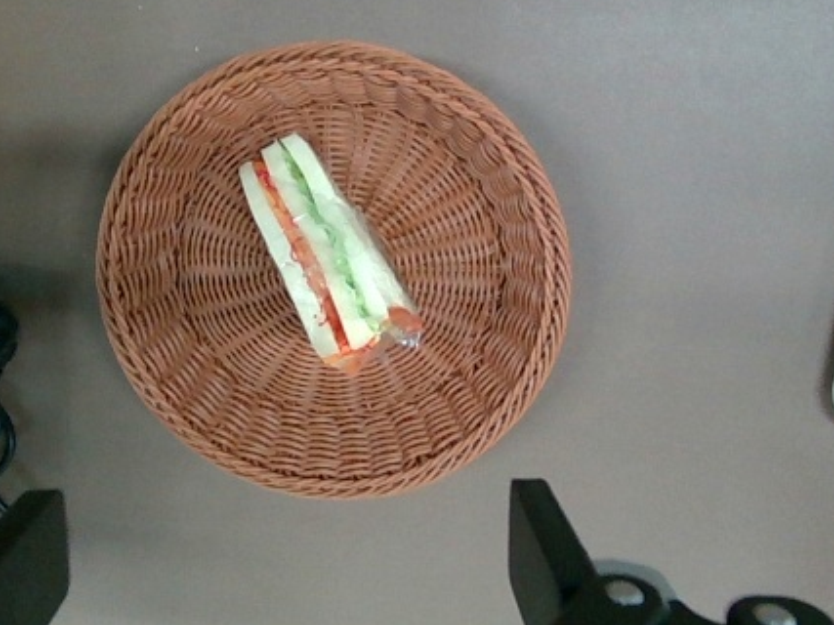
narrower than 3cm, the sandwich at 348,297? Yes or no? No.
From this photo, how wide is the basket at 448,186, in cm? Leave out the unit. 29.0
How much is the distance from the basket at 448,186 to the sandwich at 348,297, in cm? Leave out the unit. 12.2
